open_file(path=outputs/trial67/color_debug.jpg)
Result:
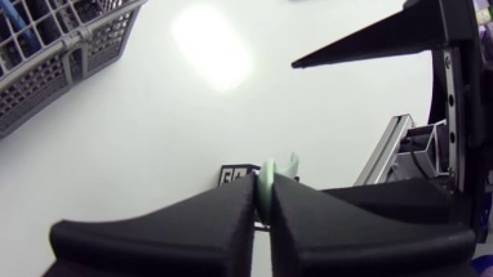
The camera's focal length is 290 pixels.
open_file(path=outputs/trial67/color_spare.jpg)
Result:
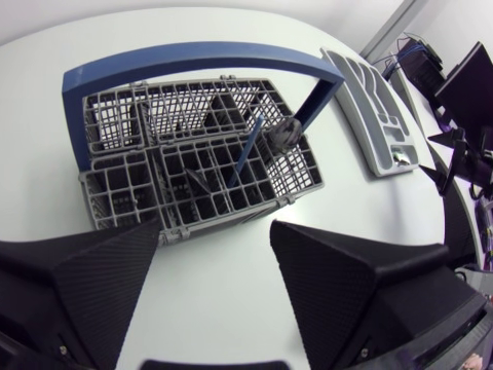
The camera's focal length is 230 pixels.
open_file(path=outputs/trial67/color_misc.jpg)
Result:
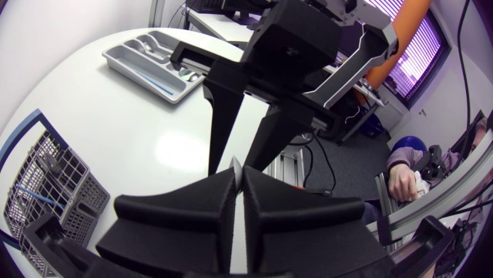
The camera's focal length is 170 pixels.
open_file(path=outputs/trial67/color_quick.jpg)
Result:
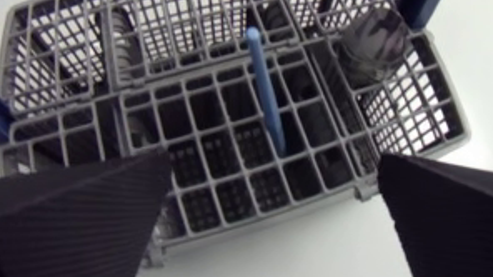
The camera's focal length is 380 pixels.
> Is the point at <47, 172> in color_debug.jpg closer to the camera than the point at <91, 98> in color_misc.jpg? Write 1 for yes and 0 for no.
1
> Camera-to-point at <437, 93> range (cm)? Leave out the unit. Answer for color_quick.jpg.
17.3
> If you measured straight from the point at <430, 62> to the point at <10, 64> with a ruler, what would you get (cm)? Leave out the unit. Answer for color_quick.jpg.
22.1
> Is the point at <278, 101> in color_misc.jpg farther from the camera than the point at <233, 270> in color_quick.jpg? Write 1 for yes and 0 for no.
0
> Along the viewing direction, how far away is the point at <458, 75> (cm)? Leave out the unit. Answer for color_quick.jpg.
30.2
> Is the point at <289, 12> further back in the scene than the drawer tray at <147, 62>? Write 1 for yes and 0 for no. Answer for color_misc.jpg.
0
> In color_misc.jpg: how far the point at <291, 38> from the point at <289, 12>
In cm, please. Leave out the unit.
1.6
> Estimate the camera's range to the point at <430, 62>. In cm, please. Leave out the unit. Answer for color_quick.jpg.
17.7
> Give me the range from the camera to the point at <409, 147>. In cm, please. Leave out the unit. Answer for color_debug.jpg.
41.7
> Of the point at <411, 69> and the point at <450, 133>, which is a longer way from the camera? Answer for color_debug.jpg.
point at <411, 69>
